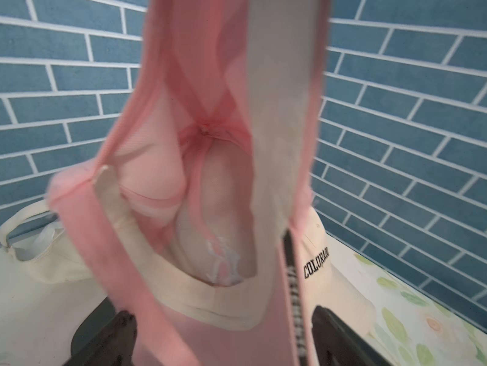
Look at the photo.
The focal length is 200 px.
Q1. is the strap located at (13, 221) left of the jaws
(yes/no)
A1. yes

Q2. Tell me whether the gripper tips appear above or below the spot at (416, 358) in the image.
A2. above

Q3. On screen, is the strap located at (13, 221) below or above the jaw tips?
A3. above

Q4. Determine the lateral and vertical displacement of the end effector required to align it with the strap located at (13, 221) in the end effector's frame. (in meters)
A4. 0.226 left; 0.034 down

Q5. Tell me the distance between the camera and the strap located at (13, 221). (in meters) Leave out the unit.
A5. 0.220

